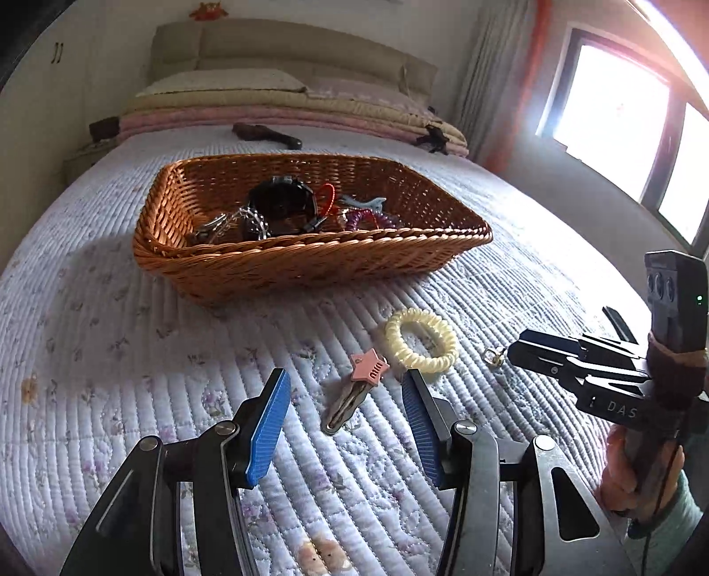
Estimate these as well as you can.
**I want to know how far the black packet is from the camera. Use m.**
Not found.

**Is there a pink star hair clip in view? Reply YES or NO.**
YES.

